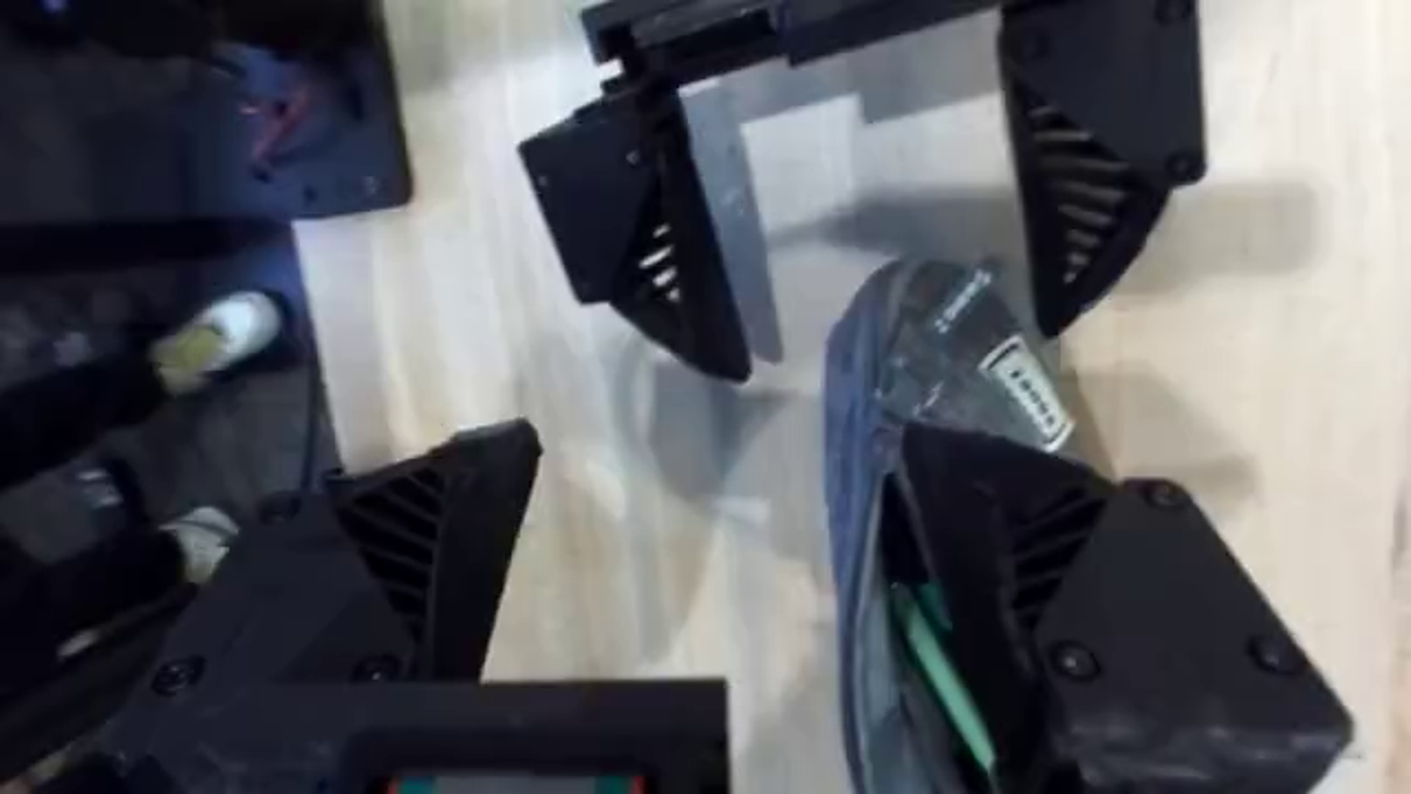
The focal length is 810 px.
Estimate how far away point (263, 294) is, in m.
1.477
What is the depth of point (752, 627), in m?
0.364
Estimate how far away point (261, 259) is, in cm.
146.9
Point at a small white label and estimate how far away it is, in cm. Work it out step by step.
Location: (1010, 367)
Edges: (996, 348), (1068, 435)
Span in pixels = sqrt((1068 - 996)^2 + (435 - 348)^2) = 113 px
Physical span: about 3.8 cm
Distance = focal length * physical span / span in pixels = 810 * 3.8 / 113 = 27.2 cm
